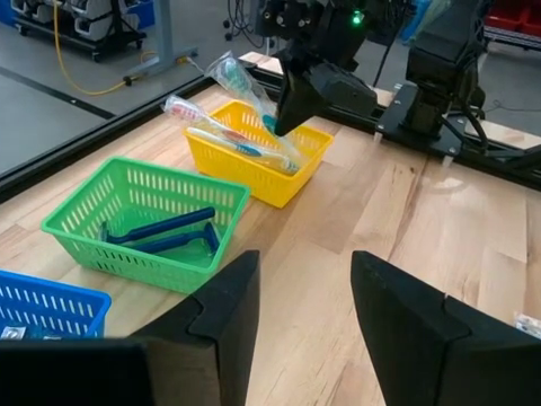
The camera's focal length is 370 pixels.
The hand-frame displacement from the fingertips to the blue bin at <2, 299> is 0.215 metres to the left, 0.103 metres down and 0.134 metres forward.
